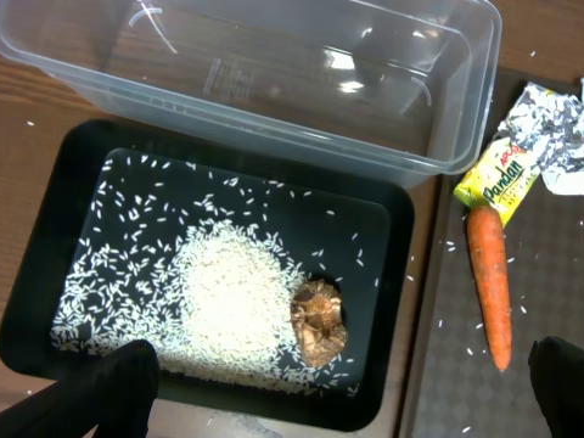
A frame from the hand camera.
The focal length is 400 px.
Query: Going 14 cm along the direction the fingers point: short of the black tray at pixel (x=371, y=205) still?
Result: Yes
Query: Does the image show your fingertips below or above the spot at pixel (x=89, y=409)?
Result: Above
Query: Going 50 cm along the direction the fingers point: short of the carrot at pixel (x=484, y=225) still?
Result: No
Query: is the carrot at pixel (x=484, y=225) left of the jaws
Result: No
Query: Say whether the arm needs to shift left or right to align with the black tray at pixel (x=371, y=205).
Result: Right
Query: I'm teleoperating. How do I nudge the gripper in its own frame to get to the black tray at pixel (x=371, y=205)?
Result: 2.2 cm right, 6.7 cm down, 24.2 cm forward
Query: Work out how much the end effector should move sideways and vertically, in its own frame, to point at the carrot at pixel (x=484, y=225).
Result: 11.3 cm right, 7.4 cm down
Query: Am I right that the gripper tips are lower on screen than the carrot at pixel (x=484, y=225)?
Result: Yes
